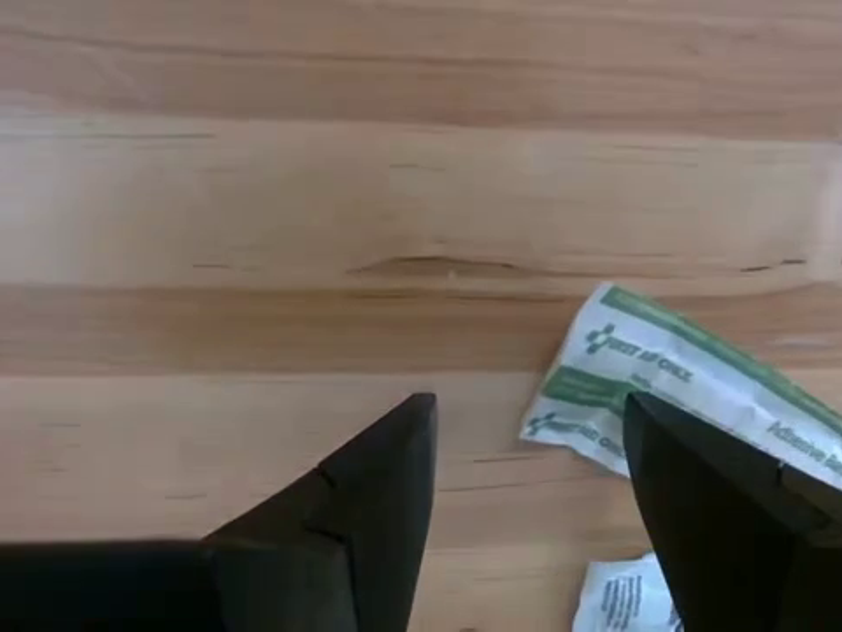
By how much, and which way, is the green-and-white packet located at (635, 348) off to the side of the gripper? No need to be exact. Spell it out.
Right: two centimetres.

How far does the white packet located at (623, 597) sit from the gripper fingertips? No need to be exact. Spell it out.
Six centimetres.

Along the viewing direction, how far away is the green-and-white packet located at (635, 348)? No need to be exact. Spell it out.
Eleven centimetres.

